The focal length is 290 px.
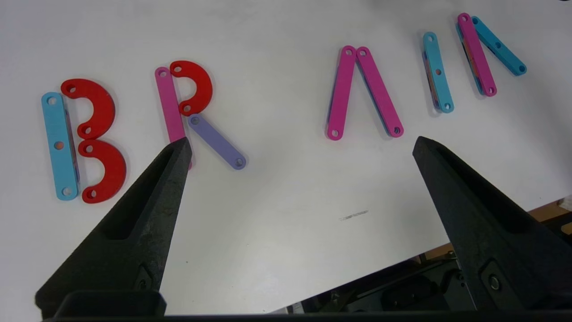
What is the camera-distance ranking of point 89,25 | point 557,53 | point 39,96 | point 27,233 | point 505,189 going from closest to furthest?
point 27,233
point 39,96
point 89,25
point 505,189
point 557,53

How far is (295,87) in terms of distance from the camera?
1.232ft

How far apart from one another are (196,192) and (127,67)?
173mm

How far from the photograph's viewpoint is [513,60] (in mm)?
431

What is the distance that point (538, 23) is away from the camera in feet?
1.509

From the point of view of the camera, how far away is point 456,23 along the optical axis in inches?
17.09

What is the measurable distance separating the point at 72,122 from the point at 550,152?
647 millimetres

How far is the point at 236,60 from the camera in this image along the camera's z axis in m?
0.369

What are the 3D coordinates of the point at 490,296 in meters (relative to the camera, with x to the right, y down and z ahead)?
(0.058, 0.039, 0.080)

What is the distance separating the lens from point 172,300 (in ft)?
1.031

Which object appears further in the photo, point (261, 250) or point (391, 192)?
point (391, 192)

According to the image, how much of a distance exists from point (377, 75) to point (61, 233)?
420 millimetres

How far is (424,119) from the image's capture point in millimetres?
400

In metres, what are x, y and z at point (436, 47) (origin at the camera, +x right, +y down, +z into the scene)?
(0.221, -0.160, 0.411)

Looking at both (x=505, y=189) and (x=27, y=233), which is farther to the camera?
(x=505, y=189)

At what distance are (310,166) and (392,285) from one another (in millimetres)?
251

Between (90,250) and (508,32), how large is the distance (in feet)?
1.946

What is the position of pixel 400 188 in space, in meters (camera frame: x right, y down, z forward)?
(0.155, 0.039, 0.378)

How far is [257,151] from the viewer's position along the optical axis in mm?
355

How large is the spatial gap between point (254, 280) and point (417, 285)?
10.78 inches

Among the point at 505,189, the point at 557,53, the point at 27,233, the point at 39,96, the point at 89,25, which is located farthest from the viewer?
the point at 557,53

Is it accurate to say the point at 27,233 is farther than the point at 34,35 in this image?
No

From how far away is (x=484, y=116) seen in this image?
1.367ft
